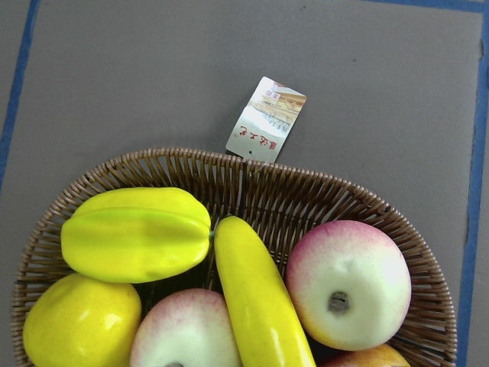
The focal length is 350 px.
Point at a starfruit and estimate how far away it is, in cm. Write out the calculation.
Position in the image: (133, 235)
Edges: (61, 235), (209, 235)
Span in the image = 209 - 61 = 148 px
Physical span ≈ 10.1 cm
Distance from the camera = focal length * physical span / span in the image = 350 * 10.1 / 148 = 23.9 cm
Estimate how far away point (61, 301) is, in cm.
22.6
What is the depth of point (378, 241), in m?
0.22
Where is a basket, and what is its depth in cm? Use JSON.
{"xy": [284, 200], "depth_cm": 27.6}
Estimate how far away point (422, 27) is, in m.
0.30
